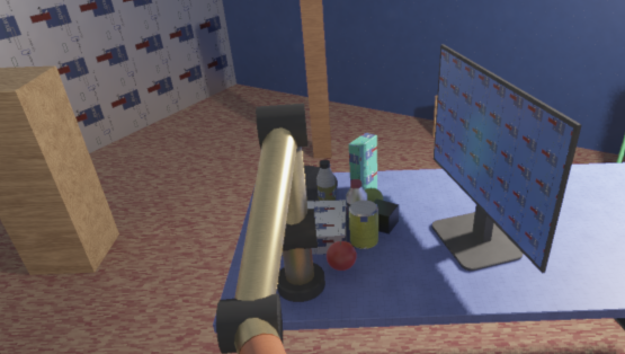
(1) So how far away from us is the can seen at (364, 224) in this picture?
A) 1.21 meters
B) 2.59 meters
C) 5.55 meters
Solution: A) 1.21 meters
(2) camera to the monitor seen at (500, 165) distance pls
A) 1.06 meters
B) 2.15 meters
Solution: A) 1.06 meters
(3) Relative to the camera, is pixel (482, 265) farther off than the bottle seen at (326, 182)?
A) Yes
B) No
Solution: B) No
